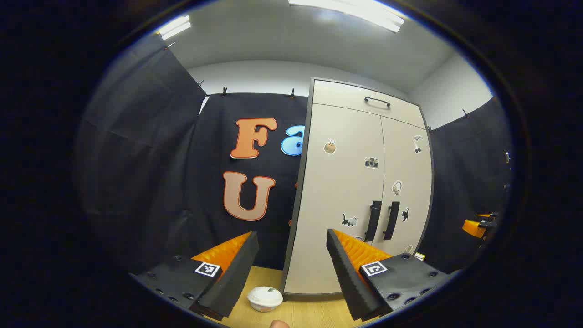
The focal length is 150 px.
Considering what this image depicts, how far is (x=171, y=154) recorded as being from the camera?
0.673 meters

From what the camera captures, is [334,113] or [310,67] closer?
[334,113]

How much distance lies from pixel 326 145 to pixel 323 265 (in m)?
0.448

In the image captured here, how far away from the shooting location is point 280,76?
1.354 m

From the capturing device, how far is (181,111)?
697mm

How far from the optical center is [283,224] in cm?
82.7

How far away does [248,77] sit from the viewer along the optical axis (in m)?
1.363

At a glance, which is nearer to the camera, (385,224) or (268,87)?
(385,224)

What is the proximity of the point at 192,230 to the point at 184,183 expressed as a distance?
0.378 metres

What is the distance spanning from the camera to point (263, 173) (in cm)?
87.3

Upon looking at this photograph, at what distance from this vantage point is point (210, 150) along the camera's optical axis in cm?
90.3

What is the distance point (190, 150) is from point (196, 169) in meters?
0.168

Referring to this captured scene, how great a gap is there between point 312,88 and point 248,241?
0.584m

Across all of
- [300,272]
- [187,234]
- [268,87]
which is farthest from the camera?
[268,87]

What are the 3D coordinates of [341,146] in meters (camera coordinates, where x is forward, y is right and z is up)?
(0.434, 0.159, 0.069)

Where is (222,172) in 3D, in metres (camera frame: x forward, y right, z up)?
(0.886, -0.451, -0.050)

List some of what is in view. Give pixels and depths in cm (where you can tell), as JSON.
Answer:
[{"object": "white bowl", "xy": [264, 298]}, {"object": "pale double-door shoe cabinet", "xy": [350, 191], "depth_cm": 40.4}]

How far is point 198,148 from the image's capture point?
870mm
